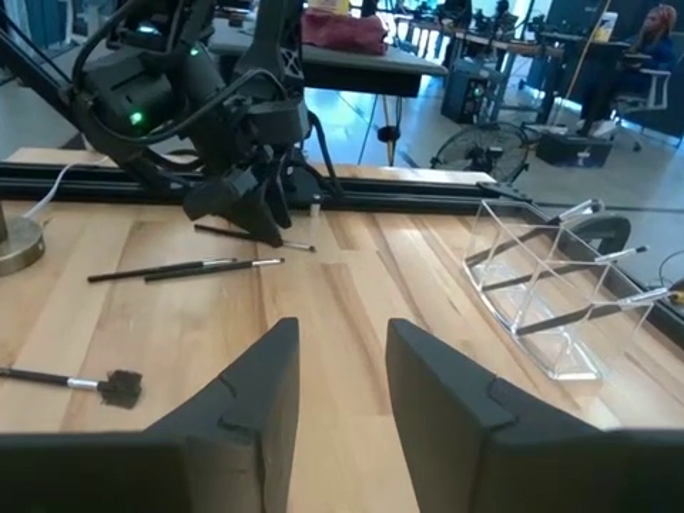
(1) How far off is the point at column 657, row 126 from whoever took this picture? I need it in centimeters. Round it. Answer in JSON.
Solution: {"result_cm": 466}
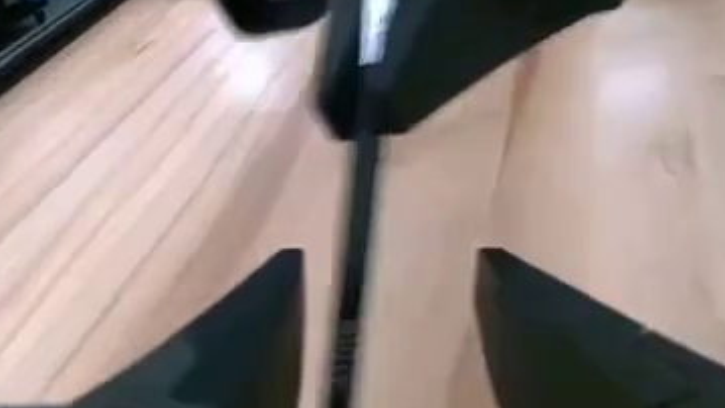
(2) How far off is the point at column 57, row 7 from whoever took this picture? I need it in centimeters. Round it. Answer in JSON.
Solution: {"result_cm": 293}
